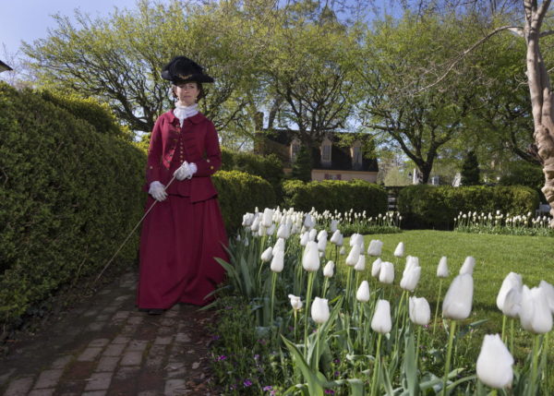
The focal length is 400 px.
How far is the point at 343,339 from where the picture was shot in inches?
95.1

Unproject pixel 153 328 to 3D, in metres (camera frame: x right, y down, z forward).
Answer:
(-1.08, 1.14, 3.46)

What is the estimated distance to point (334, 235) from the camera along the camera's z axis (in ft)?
10.1

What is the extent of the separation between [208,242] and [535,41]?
6.93 meters

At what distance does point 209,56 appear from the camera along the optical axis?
75.4 ft

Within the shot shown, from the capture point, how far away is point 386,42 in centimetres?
2462

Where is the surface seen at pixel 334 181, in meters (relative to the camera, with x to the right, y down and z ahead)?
(2.57, -0.74, 17.64)

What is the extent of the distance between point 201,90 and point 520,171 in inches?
914

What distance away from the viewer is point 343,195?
55.1 ft

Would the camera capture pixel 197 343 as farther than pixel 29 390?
Yes

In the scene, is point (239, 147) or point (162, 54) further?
point (239, 147)

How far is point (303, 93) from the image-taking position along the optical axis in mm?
28078

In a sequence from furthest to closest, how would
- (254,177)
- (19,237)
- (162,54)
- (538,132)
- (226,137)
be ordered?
(226,137) > (162,54) > (254,177) > (538,132) > (19,237)

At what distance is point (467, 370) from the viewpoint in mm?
2441

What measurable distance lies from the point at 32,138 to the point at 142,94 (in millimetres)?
22643

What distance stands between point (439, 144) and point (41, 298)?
1020 inches

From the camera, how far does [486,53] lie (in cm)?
1984

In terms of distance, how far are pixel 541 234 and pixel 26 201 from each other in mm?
13424

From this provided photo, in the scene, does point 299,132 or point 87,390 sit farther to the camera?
point 299,132

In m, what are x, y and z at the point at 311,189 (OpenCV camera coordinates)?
(1.37, -0.33, 15.59)

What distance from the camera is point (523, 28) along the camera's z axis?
7891 millimetres

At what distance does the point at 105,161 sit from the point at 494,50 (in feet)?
74.6

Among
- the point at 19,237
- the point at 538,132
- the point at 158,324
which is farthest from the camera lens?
the point at 538,132
